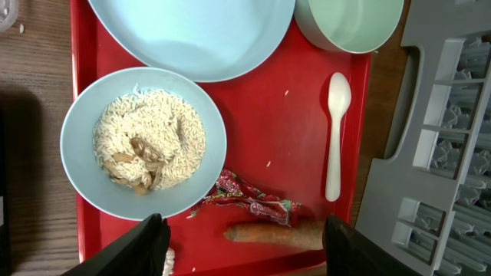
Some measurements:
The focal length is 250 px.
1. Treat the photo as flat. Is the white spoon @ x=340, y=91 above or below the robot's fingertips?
Above.
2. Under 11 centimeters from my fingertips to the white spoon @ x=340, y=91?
Nope.
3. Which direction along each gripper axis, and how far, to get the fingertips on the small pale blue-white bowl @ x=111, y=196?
10.8 centimeters to the left, 5.8 centimeters down and 8.9 centimeters forward.
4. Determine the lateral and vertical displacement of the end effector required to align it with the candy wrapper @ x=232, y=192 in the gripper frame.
1.3 centimeters to the left and 9.5 centimeters down.
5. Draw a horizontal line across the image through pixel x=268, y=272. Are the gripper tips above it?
Yep.
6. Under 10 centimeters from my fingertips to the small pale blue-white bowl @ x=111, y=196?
Nope.
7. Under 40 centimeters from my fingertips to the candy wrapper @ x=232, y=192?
Yep.
